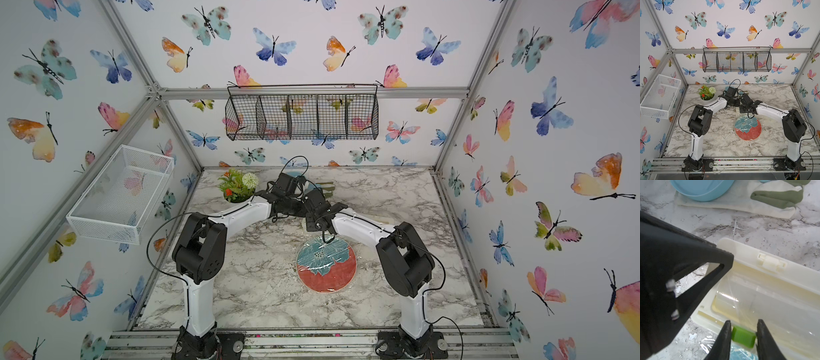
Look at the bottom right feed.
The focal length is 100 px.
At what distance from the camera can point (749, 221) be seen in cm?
18.7

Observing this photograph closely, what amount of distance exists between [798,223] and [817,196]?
0.059m

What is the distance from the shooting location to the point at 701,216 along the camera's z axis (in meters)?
0.213

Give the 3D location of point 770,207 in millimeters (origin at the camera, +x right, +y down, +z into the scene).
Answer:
(74, -104, 172)

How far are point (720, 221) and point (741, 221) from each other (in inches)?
1.61

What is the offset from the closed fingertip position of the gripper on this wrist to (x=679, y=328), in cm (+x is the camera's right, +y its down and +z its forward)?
(-4.4, -1.5, -2.5)

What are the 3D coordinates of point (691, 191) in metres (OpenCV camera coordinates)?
(-0.076, -0.147, 0.213)

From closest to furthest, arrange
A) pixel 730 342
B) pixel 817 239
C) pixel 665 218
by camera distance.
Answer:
pixel 730 342 → pixel 817 239 → pixel 665 218

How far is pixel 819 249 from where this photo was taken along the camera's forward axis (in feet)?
0.504

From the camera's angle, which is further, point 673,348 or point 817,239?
point 673,348

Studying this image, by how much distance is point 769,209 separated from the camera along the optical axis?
173mm

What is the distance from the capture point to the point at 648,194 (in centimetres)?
25.1

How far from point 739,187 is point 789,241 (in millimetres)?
134

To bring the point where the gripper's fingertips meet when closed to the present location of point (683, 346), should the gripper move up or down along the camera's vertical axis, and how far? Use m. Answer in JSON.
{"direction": "down", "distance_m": 0.076}

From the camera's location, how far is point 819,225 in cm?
15.7

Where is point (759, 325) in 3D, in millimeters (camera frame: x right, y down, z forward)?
(25, 45, 85)

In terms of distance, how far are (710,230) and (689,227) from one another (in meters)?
0.048

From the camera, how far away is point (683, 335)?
19.3cm

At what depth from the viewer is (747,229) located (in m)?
0.186

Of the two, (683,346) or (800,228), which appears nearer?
(800,228)

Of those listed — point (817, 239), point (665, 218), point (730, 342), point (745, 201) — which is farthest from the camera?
point (665, 218)

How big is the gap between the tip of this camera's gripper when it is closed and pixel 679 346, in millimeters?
160

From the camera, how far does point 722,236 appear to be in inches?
7.76

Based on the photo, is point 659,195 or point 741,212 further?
point 659,195

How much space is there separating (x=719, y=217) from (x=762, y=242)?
99 mm

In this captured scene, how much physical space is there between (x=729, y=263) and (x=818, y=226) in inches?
6.96

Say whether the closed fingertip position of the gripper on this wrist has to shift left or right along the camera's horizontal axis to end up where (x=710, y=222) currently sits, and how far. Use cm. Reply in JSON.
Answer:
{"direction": "left", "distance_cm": 5.0}
